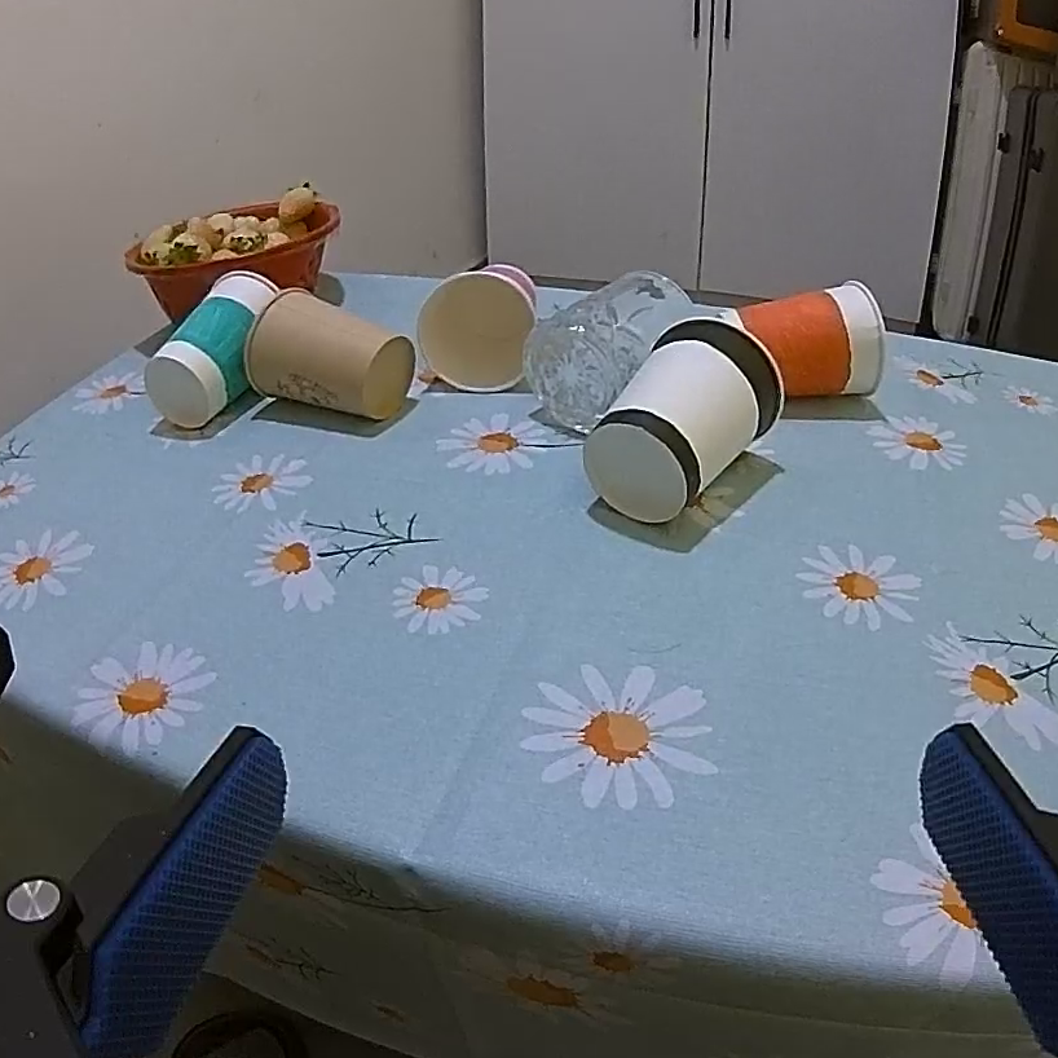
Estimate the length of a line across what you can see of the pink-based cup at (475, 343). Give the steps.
Real size: about 7.5 cm
Endpoints: (475, 269), (475, 391)
Apparent size = 391 - 269 = 122 px
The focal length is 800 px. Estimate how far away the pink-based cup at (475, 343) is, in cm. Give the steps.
Distance = focal length * real size / apparent size = 800 * 7.5 / 122 = 49.2 cm
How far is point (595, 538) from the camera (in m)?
0.362
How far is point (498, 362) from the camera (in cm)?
47.5
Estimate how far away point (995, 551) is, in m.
0.353
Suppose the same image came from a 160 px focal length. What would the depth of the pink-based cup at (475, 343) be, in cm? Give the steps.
Distance = focal length * real size / apparent size = 160 * 7.5 / 122 = 9.8 cm
